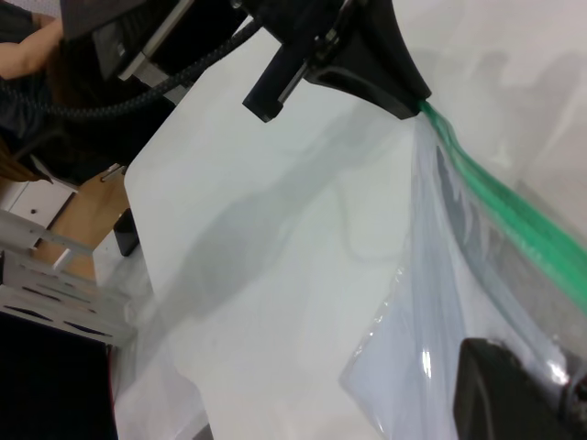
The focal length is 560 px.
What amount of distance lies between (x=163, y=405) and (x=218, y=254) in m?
0.584

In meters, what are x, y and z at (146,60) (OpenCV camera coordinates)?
(-0.328, -0.380, 1.293)

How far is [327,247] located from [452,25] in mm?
235

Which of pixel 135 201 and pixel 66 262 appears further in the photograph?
pixel 66 262

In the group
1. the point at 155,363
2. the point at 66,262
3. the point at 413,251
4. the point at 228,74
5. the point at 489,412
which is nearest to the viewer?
the point at 489,412

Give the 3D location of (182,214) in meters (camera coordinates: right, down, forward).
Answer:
(-0.133, -0.014, 0.703)

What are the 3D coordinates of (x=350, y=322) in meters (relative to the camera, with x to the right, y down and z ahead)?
(0.051, 0.080, 0.456)

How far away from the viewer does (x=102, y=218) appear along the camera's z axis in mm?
2769

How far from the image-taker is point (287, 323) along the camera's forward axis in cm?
50.4

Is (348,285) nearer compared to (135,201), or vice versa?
(348,285)

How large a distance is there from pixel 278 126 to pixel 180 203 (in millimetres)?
172

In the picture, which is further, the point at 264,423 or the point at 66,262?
the point at 66,262

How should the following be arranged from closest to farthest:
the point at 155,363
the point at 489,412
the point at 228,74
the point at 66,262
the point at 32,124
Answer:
the point at 489,412 → the point at 228,74 → the point at 155,363 → the point at 66,262 → the point at 32,124

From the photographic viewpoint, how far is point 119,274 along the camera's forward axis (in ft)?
4.614

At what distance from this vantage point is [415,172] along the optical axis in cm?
47.0

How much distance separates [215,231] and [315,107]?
17.8 centimetres

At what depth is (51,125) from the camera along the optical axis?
6.139 feet

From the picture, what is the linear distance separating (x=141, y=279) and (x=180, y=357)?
76.8 cm

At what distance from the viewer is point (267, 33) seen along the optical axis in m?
0.742

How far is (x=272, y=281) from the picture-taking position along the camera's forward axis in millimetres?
539

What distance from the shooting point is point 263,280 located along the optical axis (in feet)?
1.797

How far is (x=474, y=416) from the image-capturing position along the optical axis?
9.9 centimetres

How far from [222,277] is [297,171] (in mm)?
138
